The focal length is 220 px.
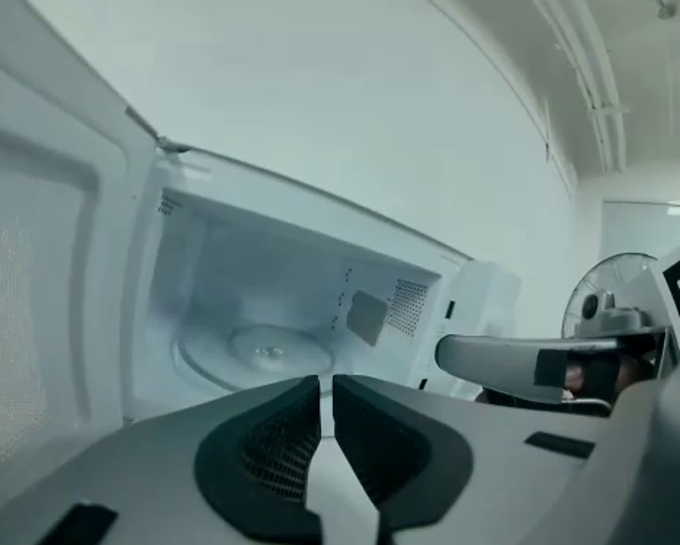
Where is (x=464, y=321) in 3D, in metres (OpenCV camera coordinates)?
(0.148, 0.058, 0.242)

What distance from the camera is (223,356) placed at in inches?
10.01

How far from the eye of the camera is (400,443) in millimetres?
65

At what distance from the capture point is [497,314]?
0.775 feet

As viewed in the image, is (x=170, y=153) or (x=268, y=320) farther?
(x=268, y=320)

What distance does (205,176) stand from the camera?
0.437 ft

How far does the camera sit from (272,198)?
0.158 metres

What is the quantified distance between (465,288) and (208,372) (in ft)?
1.026

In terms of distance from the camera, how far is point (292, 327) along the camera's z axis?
16.43 inches

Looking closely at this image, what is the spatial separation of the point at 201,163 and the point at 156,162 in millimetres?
33

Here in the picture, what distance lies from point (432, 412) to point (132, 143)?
199 mm

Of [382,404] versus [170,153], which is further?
[170,153]

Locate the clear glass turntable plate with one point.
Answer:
(266,340)

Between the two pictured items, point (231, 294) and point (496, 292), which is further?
point (231, 294)

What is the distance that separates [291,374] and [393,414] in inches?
8.95

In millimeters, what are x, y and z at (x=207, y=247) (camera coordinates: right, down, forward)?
(-231, -44, 342)

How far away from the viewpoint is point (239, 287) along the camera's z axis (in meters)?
0.375

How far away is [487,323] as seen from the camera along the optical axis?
9.10 inches
